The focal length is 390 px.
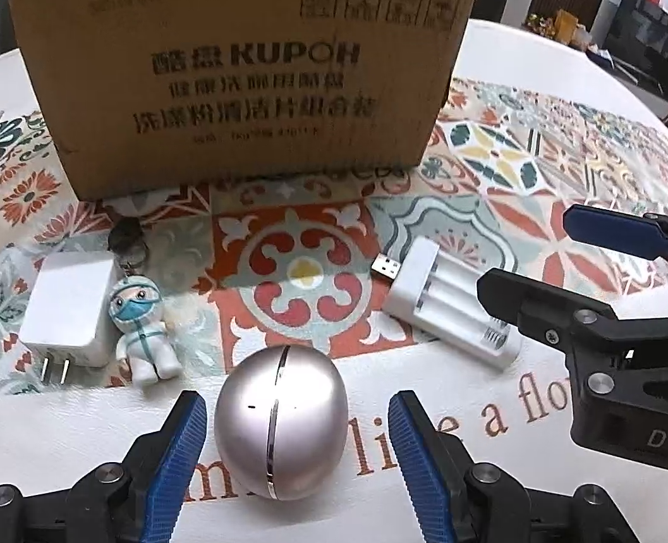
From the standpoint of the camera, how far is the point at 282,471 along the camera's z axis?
0.395 feet

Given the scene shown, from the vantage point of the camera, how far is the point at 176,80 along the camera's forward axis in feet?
0.536

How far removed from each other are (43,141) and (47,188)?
0.075 metres

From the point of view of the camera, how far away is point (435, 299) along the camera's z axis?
195 mm

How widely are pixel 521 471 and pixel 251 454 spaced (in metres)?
0.129

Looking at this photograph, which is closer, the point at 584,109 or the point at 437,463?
the point at 437,463

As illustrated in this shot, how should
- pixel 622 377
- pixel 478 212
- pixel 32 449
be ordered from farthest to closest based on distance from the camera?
1. pixel 478 212
2. pixel 32 449
3. pixel 622 377

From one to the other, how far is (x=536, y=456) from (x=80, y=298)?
23.3 centimetres

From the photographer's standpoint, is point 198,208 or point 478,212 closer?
point 198,208

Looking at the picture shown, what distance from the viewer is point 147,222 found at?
0.208 metres

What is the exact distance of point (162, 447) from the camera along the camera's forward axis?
0.080 metres

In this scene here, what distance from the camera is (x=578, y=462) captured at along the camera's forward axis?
0.520ft

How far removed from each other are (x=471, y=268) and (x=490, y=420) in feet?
0.272

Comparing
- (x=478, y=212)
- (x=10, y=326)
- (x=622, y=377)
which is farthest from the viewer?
(x=478, y=212)

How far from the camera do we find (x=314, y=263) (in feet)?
0.674

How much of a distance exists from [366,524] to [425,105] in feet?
0.724

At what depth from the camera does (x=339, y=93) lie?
0.641ft

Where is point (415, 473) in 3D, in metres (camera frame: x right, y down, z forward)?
(0.021, 0.049, 0.085)

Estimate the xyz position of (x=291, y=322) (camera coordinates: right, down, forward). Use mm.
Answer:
(-20, 24, 184)

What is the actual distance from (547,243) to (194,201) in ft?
0.778

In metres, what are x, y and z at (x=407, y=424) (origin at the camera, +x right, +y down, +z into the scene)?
(0.020, 0.039, 0.095)

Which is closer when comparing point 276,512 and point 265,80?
point 276,512

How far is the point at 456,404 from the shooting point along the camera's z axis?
0.561 ft
